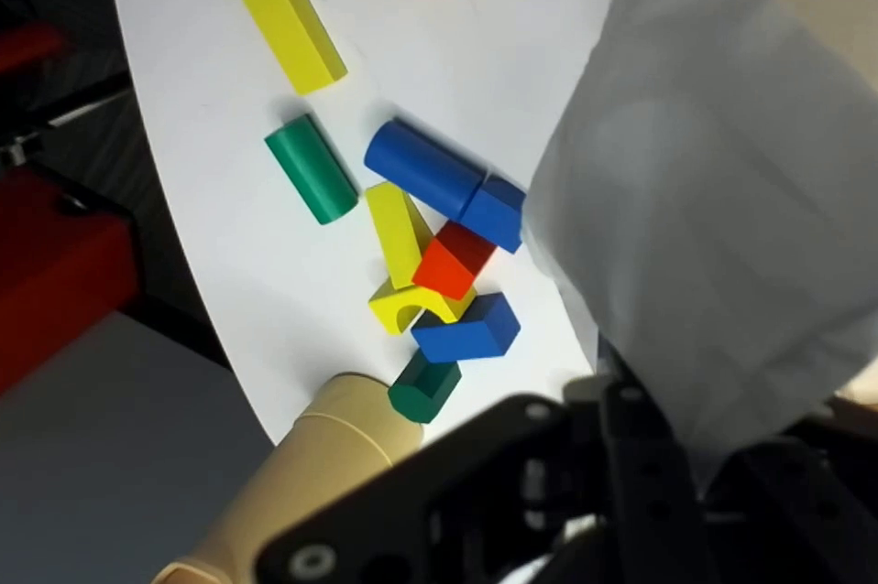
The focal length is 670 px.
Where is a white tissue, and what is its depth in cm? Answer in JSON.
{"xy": [755, 226], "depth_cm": 11.7}
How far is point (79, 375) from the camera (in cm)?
194.1
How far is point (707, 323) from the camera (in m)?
0.12
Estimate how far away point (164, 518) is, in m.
1.74
